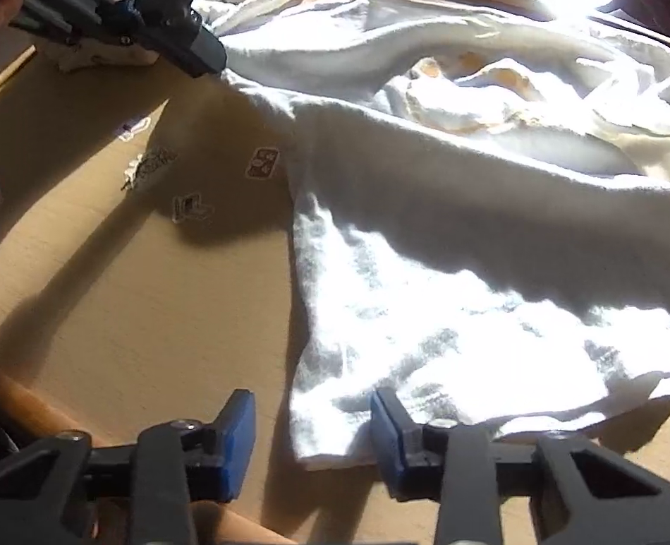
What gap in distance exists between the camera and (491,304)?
18.0cm

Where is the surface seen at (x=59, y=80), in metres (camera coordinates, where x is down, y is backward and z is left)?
(-0.138, -0.319, 0.195)

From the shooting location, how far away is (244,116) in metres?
0.27

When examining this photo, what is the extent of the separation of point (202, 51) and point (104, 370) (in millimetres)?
143

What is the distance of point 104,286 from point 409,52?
0.19m

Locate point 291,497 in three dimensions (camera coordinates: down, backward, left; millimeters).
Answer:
(76, -165, 14)

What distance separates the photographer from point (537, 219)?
0.18 metres

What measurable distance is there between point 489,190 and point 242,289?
0.10 metres

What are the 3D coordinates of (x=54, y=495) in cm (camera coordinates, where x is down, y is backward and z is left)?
(3.2, -6.3, 4.0)

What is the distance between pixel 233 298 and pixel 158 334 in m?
0.04

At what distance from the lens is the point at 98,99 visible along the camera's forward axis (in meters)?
0.30

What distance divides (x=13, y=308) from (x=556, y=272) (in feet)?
0.79

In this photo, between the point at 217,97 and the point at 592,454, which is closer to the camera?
the point at 592,454

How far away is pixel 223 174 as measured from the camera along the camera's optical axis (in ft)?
0.82

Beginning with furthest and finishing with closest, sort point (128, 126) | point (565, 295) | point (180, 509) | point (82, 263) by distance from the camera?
point (128, 126), point (82, 263), point (565, 295), point (180, 509)

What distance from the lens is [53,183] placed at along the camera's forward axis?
264mm

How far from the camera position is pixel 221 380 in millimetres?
192

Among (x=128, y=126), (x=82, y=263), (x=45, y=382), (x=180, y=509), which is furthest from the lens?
(x=128, y=126)

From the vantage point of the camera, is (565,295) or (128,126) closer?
(565,295)

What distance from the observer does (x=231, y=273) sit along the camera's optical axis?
0.716 feet

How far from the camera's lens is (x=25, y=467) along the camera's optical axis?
7.1 centimetres

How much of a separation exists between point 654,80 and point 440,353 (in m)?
0.22

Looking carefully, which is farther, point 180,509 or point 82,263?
point 82,263
